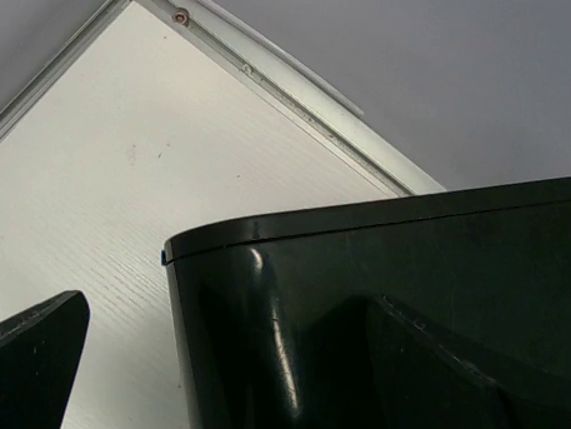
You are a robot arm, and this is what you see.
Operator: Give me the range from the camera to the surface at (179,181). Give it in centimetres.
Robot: approximately 33.6 centimetres
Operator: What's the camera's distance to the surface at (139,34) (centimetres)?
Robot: approximately 35.4 centimetres
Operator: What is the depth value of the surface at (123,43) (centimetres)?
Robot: approximately 35.0 centimetres
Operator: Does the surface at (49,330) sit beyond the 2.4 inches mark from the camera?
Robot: yes
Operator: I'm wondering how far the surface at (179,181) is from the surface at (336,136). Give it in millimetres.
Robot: approximately 125 millimetres
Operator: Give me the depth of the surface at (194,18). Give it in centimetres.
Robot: approximately 38.0 centimetres
